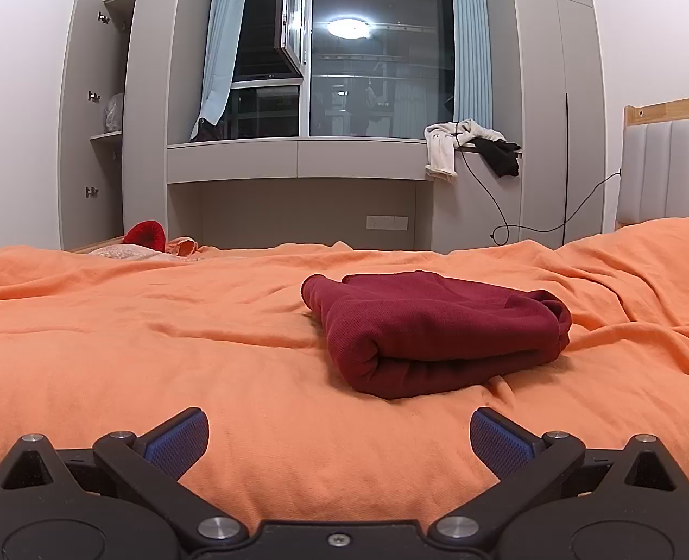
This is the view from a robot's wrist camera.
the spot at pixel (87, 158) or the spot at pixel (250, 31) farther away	the spot at pixel (250, 31)
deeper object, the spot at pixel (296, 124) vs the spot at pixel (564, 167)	the spot at pixel (296, 124)
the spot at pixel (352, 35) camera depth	2.52m
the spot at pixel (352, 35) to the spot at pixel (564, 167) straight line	1.69m
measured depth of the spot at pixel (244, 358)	0.32m
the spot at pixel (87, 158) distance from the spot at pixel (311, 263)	1.89m
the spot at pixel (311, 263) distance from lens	0.76m
